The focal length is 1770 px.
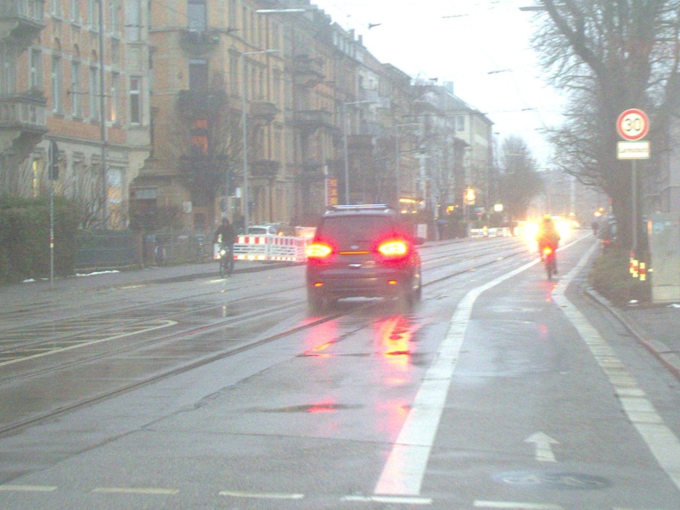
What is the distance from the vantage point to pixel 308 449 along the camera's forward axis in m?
11.8

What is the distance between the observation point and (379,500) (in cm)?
986

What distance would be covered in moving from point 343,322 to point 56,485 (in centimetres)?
1973

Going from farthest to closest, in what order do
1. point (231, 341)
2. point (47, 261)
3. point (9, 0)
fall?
point (231, 341) > point (9, 0) > point (47, 261)

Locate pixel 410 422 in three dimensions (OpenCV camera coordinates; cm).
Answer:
(55, 129, 1361)

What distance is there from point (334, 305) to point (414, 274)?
149cm

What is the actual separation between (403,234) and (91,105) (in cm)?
4503

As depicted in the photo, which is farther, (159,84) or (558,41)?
(159,84)

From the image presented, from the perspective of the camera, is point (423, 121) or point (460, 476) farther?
point (423, 121)

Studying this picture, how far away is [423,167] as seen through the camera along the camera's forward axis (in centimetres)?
3376

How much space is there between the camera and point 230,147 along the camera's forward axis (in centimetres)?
6940

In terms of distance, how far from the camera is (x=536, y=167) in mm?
33597

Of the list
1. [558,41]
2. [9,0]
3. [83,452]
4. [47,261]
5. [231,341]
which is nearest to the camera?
[83,452]

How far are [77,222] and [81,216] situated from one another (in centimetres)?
20

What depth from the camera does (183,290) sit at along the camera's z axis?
6918cm

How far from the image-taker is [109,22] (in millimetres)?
75388

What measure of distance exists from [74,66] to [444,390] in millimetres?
56766

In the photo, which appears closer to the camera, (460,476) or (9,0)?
(460,476)

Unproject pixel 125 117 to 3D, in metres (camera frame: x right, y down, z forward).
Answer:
(-9.23, -5.89, 76.27)

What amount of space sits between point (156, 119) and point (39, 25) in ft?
50.5

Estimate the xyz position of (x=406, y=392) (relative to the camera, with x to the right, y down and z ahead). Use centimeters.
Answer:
(59, 122, 1568)

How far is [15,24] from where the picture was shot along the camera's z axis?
6234cm

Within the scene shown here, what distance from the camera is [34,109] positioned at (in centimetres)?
6244
